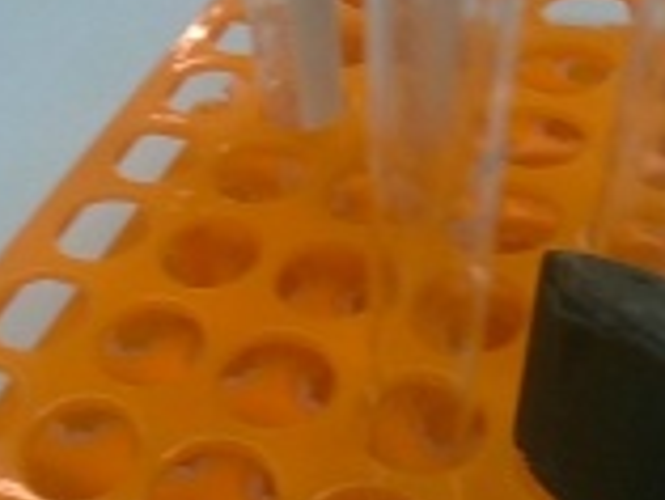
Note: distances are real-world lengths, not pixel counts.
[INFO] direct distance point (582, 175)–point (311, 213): 0.046 meters
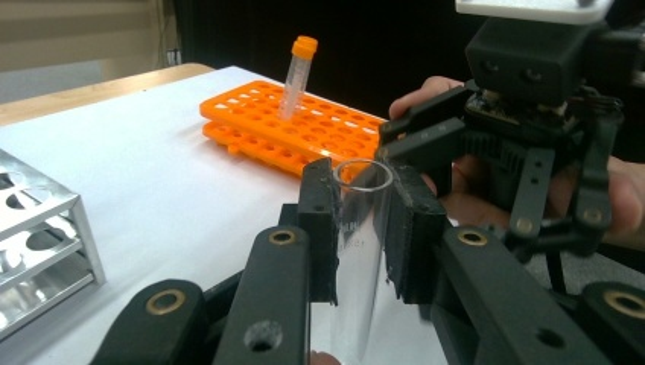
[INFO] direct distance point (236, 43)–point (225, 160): 1.197 meters
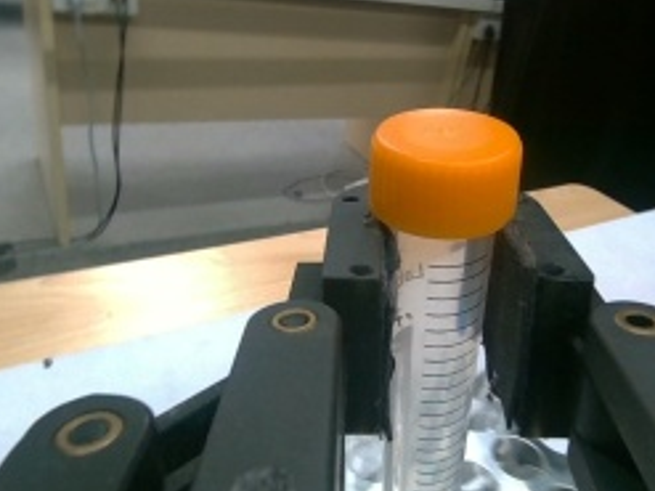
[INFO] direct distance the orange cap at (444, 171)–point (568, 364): 0.033 meters
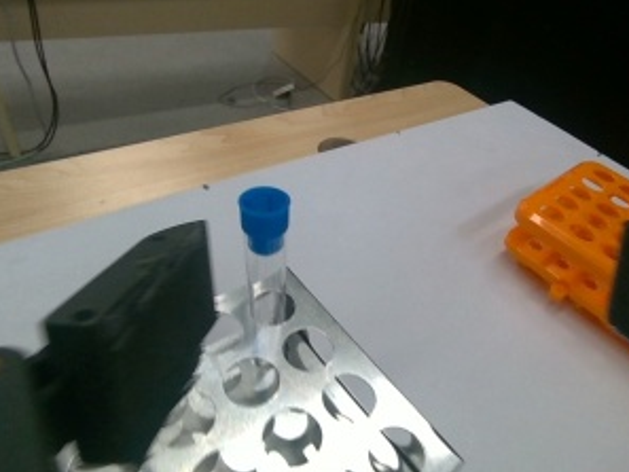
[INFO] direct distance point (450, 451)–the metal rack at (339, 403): 0.039 meters
